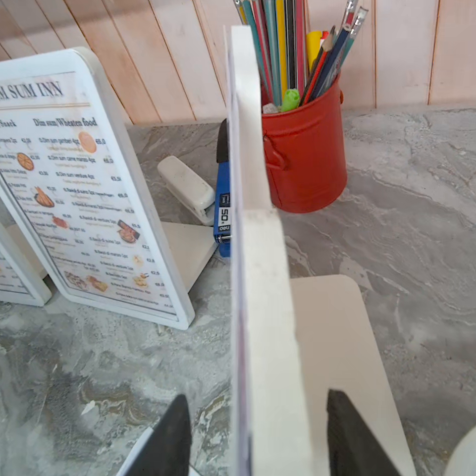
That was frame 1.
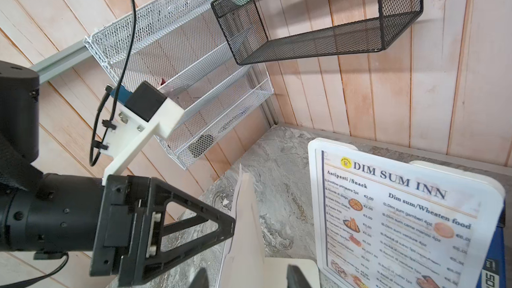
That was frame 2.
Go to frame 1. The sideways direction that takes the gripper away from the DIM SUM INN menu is right.
